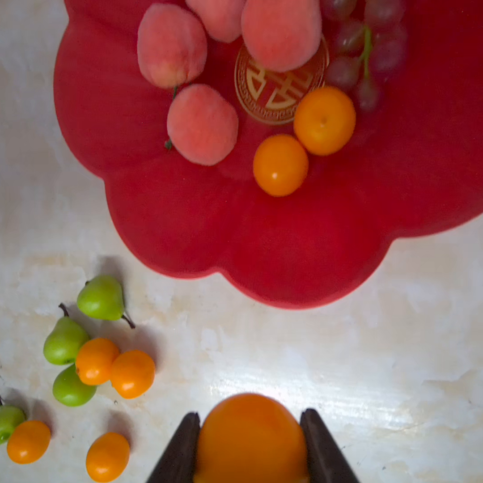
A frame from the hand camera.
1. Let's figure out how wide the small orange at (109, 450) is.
About 3.2 cm
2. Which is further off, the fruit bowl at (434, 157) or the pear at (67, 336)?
The pear
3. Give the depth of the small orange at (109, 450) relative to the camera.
About 24.1 cm
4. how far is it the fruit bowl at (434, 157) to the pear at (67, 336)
About 27.4 cm
